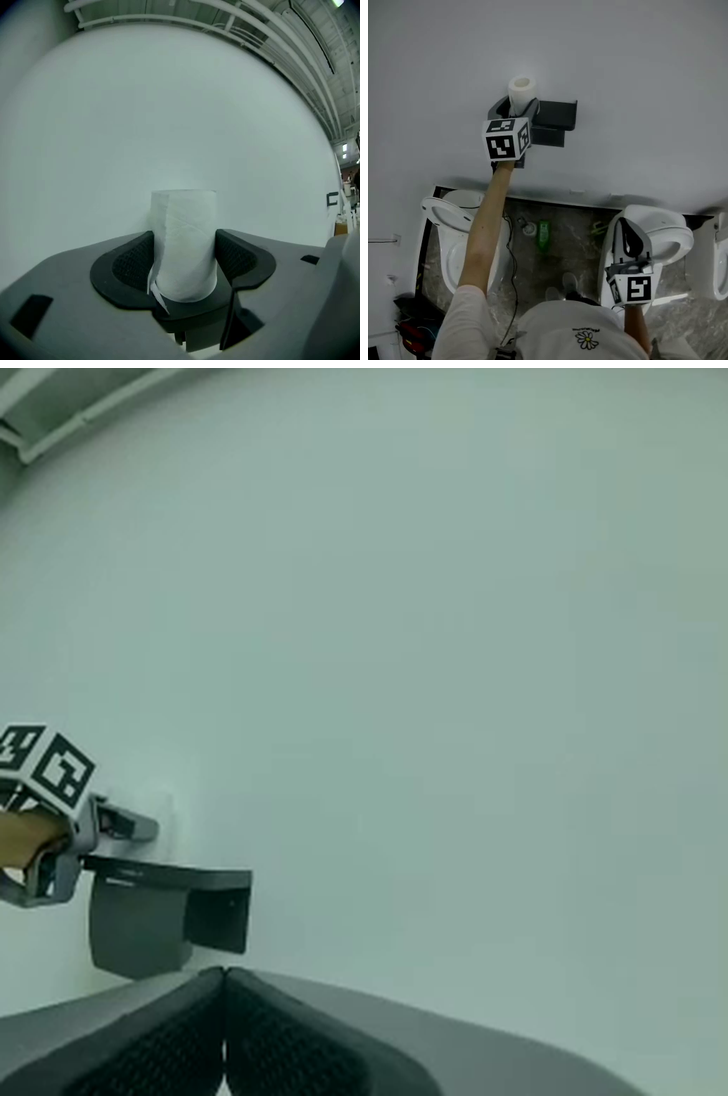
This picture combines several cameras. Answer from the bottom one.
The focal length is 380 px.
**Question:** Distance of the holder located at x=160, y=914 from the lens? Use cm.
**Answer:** Looks like 29.1 centimeters.

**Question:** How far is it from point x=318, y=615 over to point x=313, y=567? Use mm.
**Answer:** Somewhere around 86 millimeters.

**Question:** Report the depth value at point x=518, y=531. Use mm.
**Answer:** The camera is 501 millimeters from point x=518, y=531.

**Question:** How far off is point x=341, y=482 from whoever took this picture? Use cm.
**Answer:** 58.1 centimeters.

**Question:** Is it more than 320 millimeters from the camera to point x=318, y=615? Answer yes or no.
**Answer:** Yes.

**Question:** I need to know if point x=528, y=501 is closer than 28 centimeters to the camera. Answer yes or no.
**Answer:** No.

